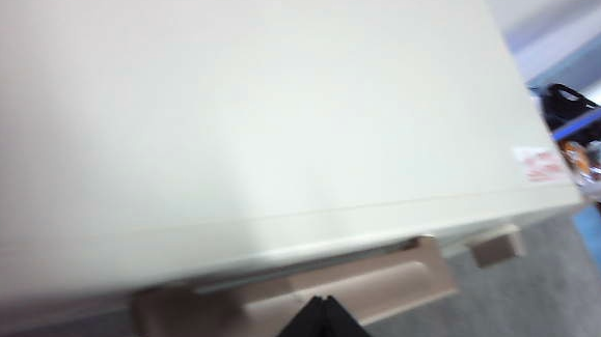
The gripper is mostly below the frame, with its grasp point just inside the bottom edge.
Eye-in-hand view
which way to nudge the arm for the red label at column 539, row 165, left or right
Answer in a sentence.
From the hand's current position, the red label at column 539, row 165 is to the right.
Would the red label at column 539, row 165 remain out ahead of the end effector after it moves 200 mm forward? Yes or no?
No
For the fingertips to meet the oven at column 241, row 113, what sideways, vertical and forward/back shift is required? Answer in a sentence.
Reaching the oven at column 241, row 113 means the fingers travel 28 mm left, 49 mm up and 52 mm forward.
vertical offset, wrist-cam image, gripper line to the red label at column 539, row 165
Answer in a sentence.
The up/down move of the end effector in its own frame that lines it up with the red label at column 539, row 165 is 3 mm up.
